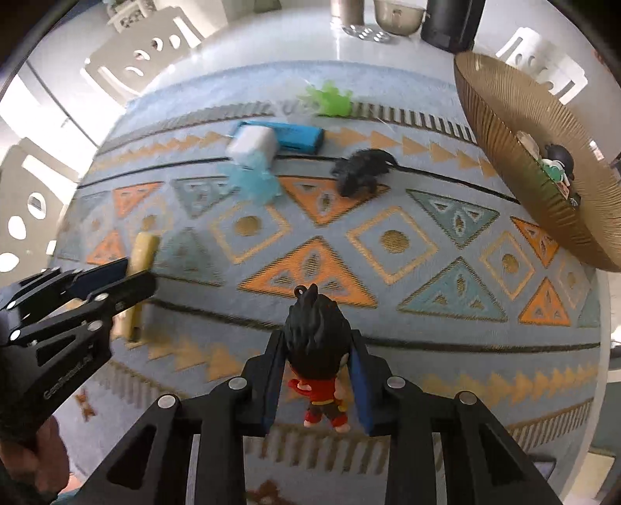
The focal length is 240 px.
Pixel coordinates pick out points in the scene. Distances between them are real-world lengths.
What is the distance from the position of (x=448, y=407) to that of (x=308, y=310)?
71mm

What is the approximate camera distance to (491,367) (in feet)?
0.363

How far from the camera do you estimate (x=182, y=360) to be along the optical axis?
131mm

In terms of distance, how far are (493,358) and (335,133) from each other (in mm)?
209

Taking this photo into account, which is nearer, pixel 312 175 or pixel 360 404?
pixel 360 404

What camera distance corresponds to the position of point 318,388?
99 millimetres

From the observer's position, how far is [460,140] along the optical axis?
0.584ft

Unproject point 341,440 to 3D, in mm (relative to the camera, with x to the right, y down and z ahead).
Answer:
(18, 107, 107)

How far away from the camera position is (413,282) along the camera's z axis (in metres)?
0.137

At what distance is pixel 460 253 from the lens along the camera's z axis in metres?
0.141

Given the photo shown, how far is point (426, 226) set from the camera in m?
0.149

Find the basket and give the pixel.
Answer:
(501, 116)

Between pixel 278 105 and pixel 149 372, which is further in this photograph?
pixel 278 105

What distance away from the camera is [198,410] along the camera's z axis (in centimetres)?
5.8

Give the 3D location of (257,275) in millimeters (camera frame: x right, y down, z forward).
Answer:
(-33, 14, 147)

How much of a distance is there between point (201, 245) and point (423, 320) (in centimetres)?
15.5

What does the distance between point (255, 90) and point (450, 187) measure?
0.227 metres

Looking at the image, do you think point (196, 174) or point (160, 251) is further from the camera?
point (196, 174)
